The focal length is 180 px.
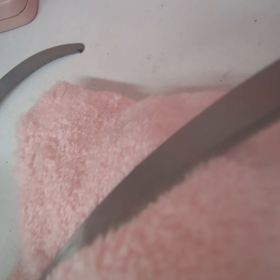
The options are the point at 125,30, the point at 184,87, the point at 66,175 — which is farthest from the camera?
the point at 125,30

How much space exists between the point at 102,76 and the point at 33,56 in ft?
0.249

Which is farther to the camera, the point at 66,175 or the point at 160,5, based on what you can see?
the point at 160,5

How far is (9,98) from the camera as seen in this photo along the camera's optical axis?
16.1cm

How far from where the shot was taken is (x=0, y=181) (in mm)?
138

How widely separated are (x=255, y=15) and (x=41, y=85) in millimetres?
185

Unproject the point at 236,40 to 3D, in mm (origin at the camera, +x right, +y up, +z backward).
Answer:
(71, 70, -158)

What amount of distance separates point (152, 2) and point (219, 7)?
0.057 meters

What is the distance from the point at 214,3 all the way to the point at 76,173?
0.576 feet

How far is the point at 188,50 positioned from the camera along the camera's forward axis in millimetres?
159

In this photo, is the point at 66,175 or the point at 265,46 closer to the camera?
the point at 66,175

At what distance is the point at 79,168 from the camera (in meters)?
0.080

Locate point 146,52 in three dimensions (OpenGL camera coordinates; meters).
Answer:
(0.004, 0.070, -0.162)

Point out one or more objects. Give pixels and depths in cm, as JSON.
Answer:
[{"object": "rag", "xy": [78, 166], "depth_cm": 8.0}]

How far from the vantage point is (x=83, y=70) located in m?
0.162

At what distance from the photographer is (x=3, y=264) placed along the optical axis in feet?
0.392

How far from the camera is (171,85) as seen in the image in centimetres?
15.1

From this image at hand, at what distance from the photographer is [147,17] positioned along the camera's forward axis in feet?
0.566
